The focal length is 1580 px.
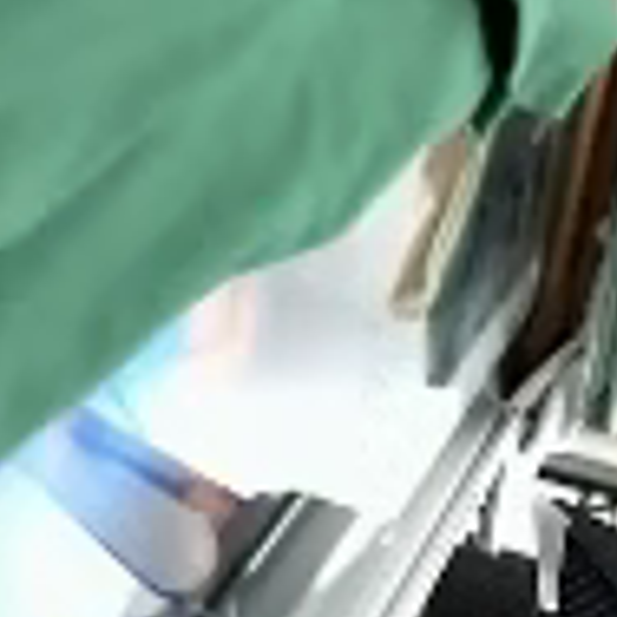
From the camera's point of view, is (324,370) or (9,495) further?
(324,370)

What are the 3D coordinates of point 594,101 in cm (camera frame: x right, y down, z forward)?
(17.8, -12.9, 99.9)

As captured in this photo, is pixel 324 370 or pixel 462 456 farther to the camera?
pixel 462 456

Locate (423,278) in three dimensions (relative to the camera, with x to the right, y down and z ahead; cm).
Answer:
(5.7, -1.5, 79.2)

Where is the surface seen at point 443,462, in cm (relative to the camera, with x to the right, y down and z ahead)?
(7.9, 9.1, 93.7)

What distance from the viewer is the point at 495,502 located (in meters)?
1.045

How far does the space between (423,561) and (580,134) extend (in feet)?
0.988

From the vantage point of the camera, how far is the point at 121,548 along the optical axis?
52.3 cm

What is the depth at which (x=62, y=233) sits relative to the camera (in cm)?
41.3

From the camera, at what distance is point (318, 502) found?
733 mm

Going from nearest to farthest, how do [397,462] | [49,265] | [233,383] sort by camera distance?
[49,265] → [233,383] → [397,462]

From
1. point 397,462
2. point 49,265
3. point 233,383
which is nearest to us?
point 49,265

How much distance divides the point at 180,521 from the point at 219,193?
0.146m

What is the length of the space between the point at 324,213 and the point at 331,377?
16.5 centimetres

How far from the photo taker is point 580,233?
1.051m

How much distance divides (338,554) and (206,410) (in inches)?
7.84

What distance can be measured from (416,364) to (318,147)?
324 millimetres

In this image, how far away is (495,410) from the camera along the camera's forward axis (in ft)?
3.341

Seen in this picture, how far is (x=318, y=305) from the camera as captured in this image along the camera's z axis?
64.7cm

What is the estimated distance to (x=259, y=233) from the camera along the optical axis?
494 mm

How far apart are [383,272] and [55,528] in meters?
0.288

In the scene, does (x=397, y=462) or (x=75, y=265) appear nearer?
(x=75, y=265)

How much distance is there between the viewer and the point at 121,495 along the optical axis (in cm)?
51.0
